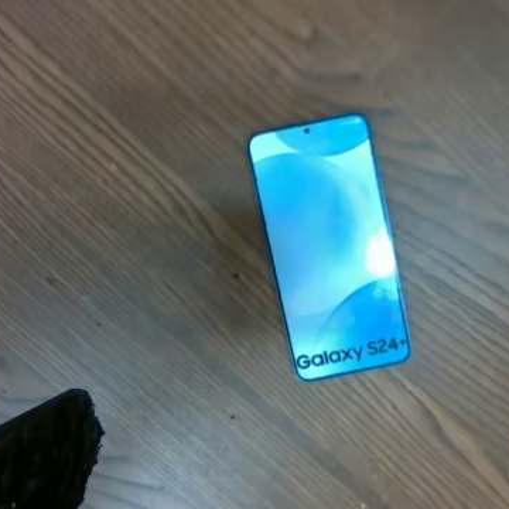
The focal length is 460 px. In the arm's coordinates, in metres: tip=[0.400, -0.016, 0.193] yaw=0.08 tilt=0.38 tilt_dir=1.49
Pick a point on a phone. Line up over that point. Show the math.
Phone: pixel (318, 190)
Going straight down, the gripper lands at: (300, 285)
Offset right in the picture ≈ 0.011 m
Offset up in the picture ≈ 0.058 m
Picture right, in the arm's axes = (cos(yaw), sin(yaw)) = (cos(0.08), sin(0.08)) = (0.997, 0.080)
Picture up, in the arm's axes = (-sin(yaw), cos(yaw)) = (-0.080, 0.997)
Move = offset right × picture right + offset up × picture up = 0.011 × (0.997, 0.080) + 0.058 × (-0.080, 0.997) = (0.006, 0.059) m
Goal = tip + move = (0.400, -0.016) + (0.006, 0.059) = (0.406, 0.043) m
Distance to move = √(0.006² + 0.059²) = 0.059 m
Lined up to begin with (within 0.02 m)? 0.059 ≥ 0.02, so no
